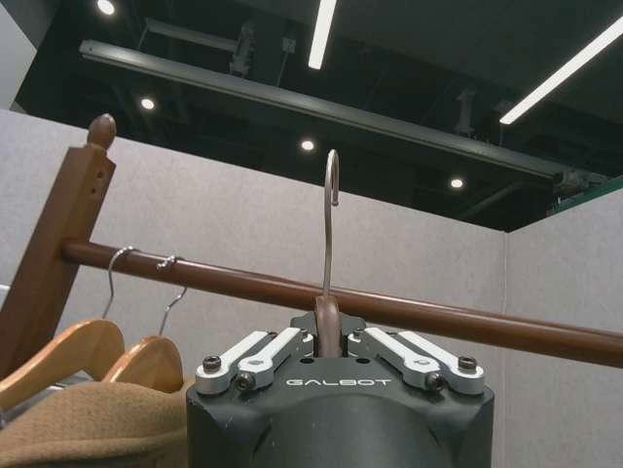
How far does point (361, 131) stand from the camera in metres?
4.027

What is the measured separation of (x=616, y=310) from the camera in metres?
1.379

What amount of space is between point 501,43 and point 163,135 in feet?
12.425

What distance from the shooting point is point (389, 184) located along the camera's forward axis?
3907 millimetres

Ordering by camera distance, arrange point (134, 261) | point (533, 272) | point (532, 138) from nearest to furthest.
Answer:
point (134, 261) < point (533, 272) < point (532, 138)

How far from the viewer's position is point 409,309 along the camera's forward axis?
295 millimetres

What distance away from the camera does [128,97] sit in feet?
13.855

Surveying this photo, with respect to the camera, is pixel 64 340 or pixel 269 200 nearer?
pixel 64 340

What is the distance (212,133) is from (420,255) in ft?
11.311

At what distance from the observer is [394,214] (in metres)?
2.023

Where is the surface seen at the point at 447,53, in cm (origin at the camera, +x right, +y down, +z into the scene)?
(108.8, -141.6, 292.7)

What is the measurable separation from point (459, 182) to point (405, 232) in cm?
277.4

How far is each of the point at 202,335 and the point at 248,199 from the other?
70.8cm

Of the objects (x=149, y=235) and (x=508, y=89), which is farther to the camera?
(x=508, y=89)

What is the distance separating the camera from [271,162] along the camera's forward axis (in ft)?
12.801

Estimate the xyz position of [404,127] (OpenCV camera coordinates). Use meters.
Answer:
(0.910, -1.013, 3.542)

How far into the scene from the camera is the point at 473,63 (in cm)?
297.3

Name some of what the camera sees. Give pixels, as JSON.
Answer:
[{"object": "wooden hanger", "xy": [328, 327]}]
